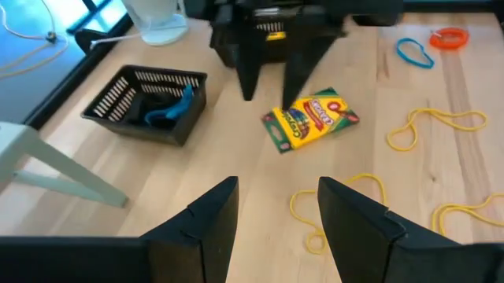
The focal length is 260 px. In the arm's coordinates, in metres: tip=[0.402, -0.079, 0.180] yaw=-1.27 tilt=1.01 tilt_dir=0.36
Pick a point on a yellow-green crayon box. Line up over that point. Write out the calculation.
Yellow-green crayon box: at (319, 114)
Spot straight below the gripper: (283, 274)
Error right in the image ≈ 0.064 m
Error up in the image ≈ 0.196 m
Image right, in the arm's axes = (cos(yaw), sin(yaw)) = (cos(-1.27), sin(-1.27)) = (0.296, -0.955)
Image up, in the arm's axes = (-sin(yaw), cos(yaw)) = (0.955, 0.296)
Move = error right * image right + error up * image up = 0.064 * (0.296, -0.955) + 0.196 * (0.955, 0.296) = (0.206, -0.003) m
Target = tip + move = (0.402, -0.079) + (0.206, -0.003) = (0.608, -0.082) m
Length of the move = sqrt(0.206^2 + (-0.003)^2) = 0.206 m
Lined up before the move (within 0.02 m)? 0.206 >= 0.02, so no
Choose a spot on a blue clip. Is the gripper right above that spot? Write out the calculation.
Blue clip: at (424, 65)
Spot straight below the gripper: (283, 274)
Error right in the image ≈ 0.238 m
Error up in the image ≈ 0.283 m
Image right, in the arm's axes = (cos(yaw), sin(yaw)) = (cos(-1.27), sin(-1.27)) = (0.296, -0.955)
Image up, in the arm's axes = (-sin(yaw), cos(yaw)) = (0.955, 0.296)
Move = error right * image right + error up * image up = 0.238 * (0.296, -0.955) + 0.283 * (0.955, 0.296) = (0.341, -0.144) m
Target = tip + move = (0.402, -0.079) + (0.341, -0.144) = (0.743, -0.223) m
Length of the move = sqrt(0.341^2 + (-0.144)^2) = 0.370 m
Lined up (within 0.02 m)? 0.370 >= 0.02, so no
